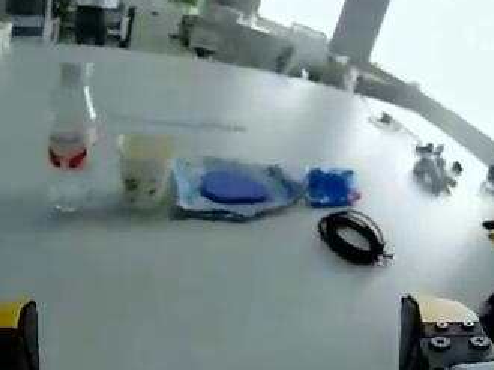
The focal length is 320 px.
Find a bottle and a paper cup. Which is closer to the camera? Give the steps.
Bottle: at (74, 113), depth ≈ 30.1 cm
Paper cup: at (140, 179), depth ≈ 36.5 cm
Depths: 30.1 < 36.5
Closer: bottle
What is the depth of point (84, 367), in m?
0.211
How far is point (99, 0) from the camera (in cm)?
238.0
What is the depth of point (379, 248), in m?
0.434
